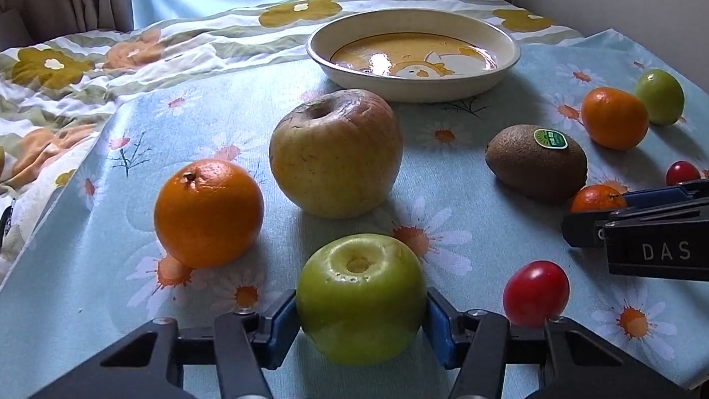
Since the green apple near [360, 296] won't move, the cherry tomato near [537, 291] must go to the left in the image to meet it.
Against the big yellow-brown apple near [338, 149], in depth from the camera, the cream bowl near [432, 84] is farther.
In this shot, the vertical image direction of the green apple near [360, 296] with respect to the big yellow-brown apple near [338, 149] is down.
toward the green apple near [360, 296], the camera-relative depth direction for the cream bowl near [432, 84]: closer
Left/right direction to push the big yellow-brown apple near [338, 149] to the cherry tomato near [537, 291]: right.
